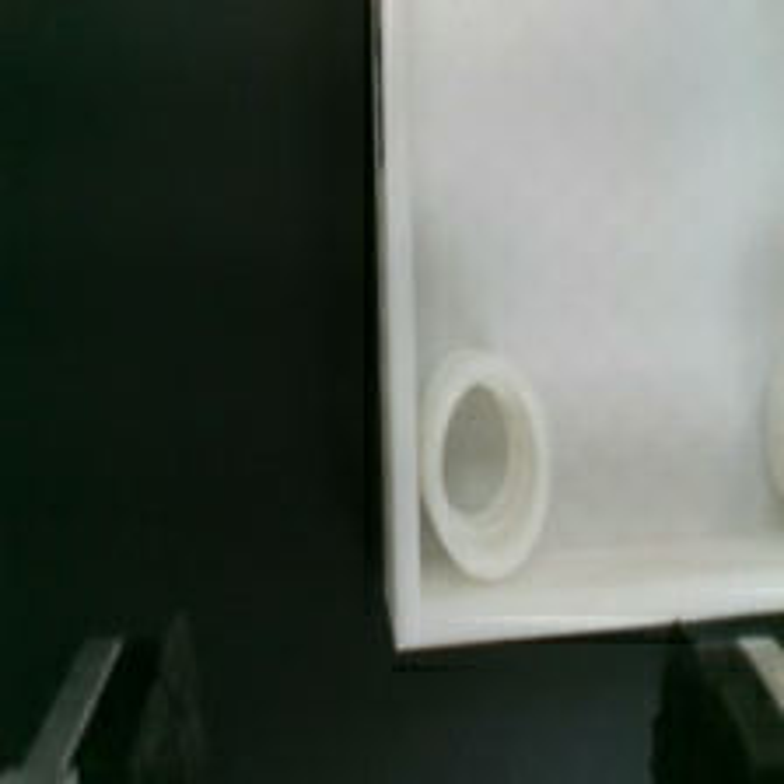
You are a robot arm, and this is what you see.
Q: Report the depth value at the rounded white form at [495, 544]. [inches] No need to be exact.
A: 6
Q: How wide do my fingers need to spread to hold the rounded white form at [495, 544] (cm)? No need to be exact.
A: 3
